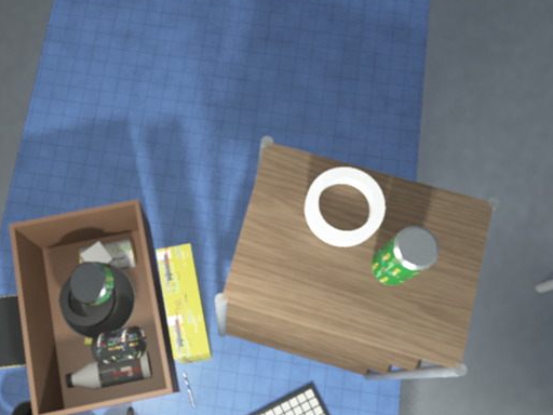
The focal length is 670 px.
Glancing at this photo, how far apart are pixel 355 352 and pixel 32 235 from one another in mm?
711

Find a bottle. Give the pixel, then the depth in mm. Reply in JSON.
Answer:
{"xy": [111, 373], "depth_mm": 1388}

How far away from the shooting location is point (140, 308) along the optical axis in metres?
1.48

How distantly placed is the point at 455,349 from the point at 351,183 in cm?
26.2

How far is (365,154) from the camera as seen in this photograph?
5.317ft

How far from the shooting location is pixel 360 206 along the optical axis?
96.2 cm

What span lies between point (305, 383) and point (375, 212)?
659 mm

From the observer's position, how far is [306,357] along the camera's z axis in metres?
1.48

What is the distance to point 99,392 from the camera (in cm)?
143.0

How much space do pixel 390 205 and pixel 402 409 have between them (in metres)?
1.29

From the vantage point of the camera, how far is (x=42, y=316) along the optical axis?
1381 mm

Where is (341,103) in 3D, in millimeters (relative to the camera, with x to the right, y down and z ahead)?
(156, -251, 1650)

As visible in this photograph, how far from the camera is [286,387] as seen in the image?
1468 millimetres

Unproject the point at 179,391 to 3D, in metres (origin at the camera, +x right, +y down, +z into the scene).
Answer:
(-0.208, 0.396, 1.437)

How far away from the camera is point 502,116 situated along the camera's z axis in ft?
7.74
